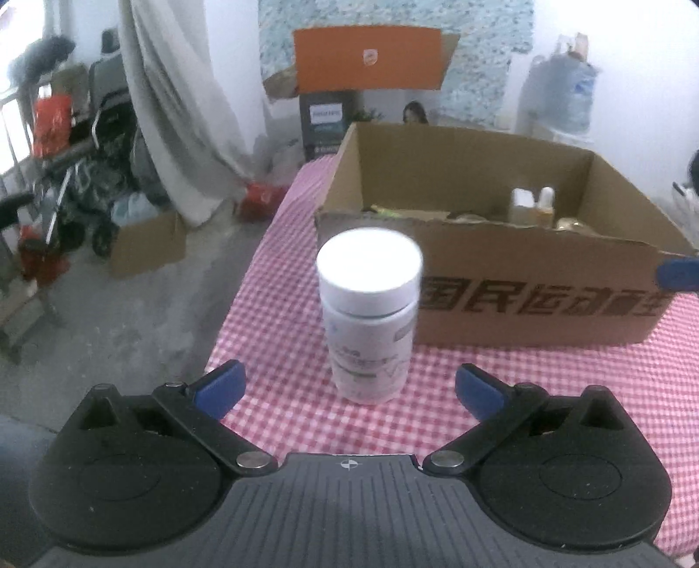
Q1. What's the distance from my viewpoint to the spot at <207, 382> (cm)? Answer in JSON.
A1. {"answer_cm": 10.6}

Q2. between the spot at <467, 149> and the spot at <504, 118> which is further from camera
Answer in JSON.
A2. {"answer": "spot at <504, 118>"}

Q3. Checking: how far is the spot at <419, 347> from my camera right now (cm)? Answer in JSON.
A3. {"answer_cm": 24.5}

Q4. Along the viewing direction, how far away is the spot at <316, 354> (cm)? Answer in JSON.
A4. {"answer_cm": 24.5}

